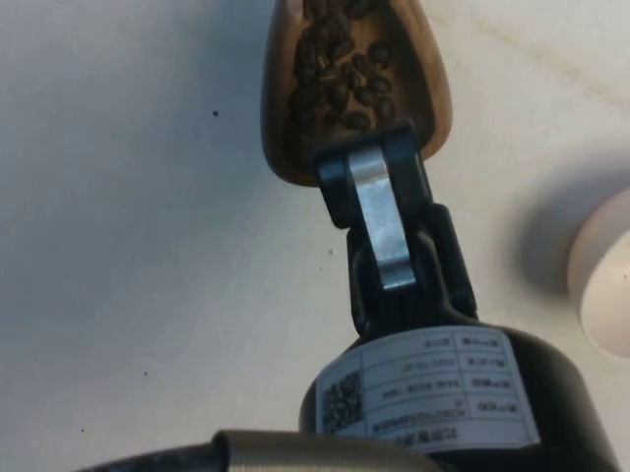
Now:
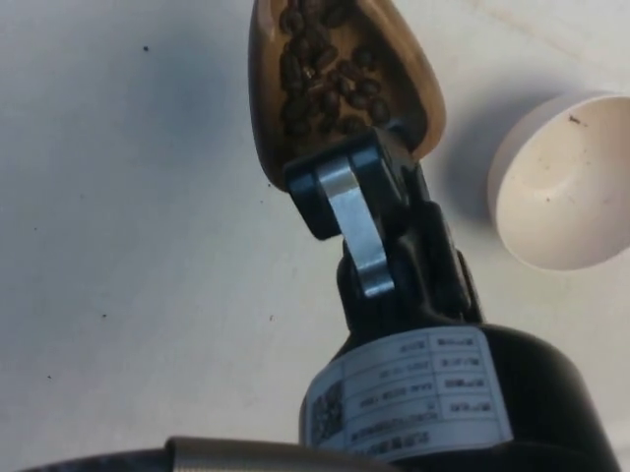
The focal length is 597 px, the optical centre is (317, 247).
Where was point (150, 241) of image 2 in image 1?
[201, 306]
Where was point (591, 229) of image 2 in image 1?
out of view
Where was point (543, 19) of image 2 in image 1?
out of view
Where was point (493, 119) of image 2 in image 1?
[579, 194]
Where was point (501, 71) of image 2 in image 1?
[594, 145]
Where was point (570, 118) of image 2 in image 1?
out of view
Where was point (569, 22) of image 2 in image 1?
out of view
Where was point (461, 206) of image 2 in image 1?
[534, 279]
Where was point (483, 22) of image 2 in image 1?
[581, 95]
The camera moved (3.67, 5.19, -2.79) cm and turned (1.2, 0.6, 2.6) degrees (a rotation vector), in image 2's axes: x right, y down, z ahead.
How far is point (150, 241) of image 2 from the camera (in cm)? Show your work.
Match in image 1: (201, 306)
Lens distortion: small
Without the rotation = (201, 306) rotated by (-1.2, -0.6, -2.6) degrees = (197, 324)
Disparity in y = 324 - 241 = 83 px
Pixels from centre = 324 - 247 = 77 px
Depth = (focal length · move down - pixels from centre · move ahead) / disparity = (597 · 5.19 - 77 · (-2.79)) / 83 = (3098.43 - (-214.83)) / 83 = 3313.26 / 83 = 39.9 cm
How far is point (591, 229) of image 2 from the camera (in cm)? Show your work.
Match in image 1: out of view, so can't triangulate
Estimated depth ≈ 40.6 cm
